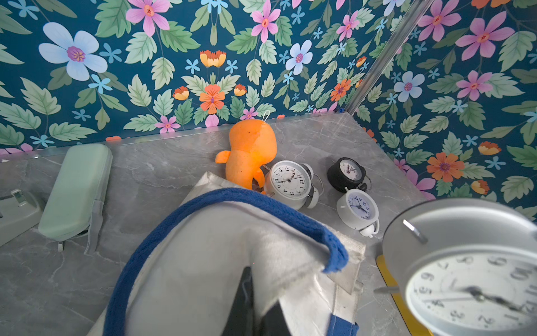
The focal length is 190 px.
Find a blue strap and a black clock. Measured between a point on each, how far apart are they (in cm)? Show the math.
Blue strap: at (338, 253), depth: about 9.1 cm
Black clock: at (345, 174), depth: about 47.5 cm
Gap across the image: about 18.2 cm
Depth gap = 47.5 - 9.1 = 38.4 cm
Distance = sqrt(gap across the image^2 + depth gap^2) = sqrt(18.2^2 + 38.4^2) = 42.5 cm
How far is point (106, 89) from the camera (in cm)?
38.7
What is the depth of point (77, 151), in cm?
36.7
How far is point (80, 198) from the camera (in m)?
0.324
